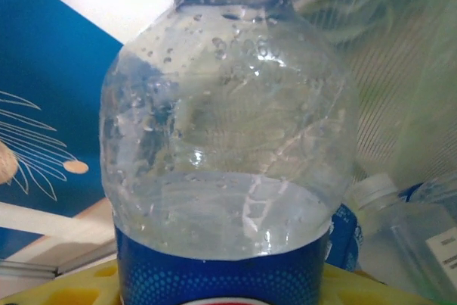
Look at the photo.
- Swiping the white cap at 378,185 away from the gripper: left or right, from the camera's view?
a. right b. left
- a
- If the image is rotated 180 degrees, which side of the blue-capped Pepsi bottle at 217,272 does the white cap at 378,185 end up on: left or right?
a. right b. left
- b
